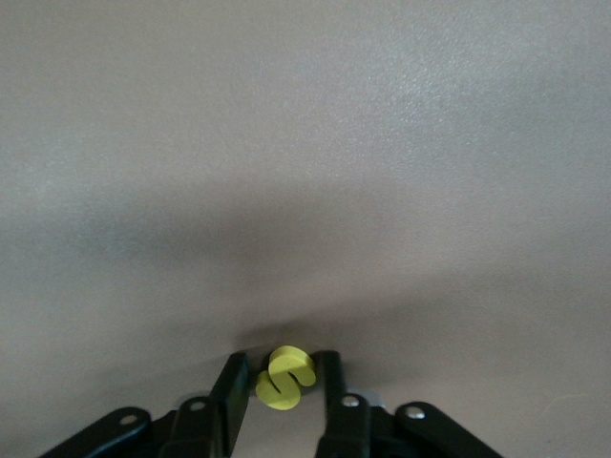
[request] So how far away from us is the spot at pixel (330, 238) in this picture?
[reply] 14.5 cm
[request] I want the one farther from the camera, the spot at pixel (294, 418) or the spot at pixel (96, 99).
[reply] the spot at pixel (294, 418)
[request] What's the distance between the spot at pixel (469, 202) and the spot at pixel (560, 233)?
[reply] 4.0 cm
